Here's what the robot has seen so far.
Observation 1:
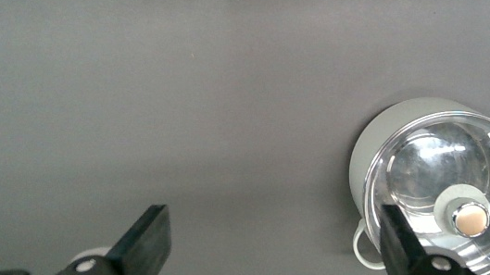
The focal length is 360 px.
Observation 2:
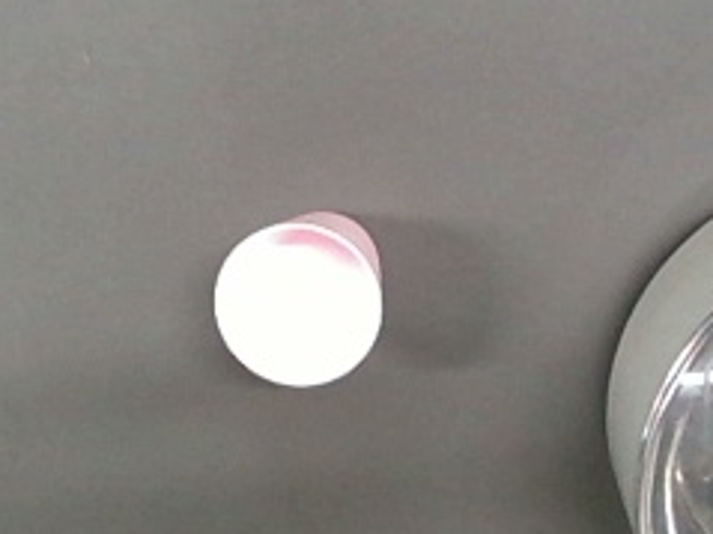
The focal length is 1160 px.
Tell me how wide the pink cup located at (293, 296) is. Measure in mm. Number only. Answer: 78
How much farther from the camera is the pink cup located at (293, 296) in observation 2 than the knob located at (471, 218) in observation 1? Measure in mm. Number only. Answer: 105
